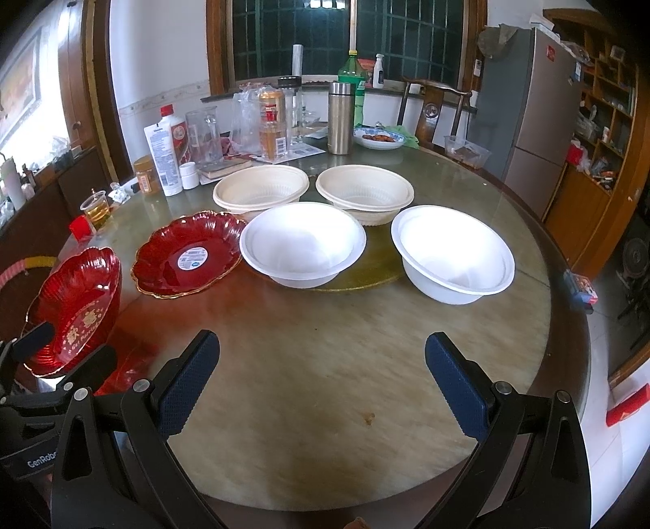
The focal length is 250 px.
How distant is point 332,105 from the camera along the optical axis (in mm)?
499

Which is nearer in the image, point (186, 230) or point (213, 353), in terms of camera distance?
point (213, 353)

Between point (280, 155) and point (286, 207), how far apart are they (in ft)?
1.01

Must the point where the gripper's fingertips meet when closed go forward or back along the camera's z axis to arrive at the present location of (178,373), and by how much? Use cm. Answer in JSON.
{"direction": "back", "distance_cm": 5.5}

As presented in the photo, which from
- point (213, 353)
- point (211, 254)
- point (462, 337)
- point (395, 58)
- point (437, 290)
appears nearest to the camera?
point (213, 353)

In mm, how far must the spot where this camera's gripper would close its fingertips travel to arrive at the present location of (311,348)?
127

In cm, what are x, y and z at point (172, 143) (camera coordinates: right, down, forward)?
(-28.7, -23.5, 37.6)

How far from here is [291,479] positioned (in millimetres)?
150

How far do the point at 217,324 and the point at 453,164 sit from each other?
701mm

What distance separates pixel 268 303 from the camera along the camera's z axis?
0.932 feet

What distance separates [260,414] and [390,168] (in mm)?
554

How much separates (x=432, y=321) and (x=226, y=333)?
233mm

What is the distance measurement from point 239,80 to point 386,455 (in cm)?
192.9

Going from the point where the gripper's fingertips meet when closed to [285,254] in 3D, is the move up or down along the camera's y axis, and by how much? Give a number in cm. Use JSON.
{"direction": "up", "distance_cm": 5.0}

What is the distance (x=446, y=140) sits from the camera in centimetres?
73.6

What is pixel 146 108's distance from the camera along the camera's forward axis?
46.44 inches

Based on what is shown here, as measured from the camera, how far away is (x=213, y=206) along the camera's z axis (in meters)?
0.41

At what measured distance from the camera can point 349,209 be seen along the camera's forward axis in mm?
307

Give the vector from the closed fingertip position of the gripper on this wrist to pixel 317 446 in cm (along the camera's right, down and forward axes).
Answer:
(-0.5, 11.8, 4.5)

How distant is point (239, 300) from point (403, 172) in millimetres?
460

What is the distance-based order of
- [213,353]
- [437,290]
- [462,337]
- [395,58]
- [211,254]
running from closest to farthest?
[213,353] < [437,290] < [462,337] < [211,254] < [395,58]

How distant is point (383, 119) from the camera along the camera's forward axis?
1453 mm

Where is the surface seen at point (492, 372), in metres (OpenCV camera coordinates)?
(0.191, 0.119, 0.214)

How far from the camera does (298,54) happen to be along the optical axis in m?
1.11

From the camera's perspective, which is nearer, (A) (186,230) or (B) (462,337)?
(B) (462,337)

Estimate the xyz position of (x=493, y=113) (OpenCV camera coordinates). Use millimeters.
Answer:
(1093, -970, 1090)

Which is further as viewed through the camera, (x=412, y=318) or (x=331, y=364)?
(x=412, y=318)
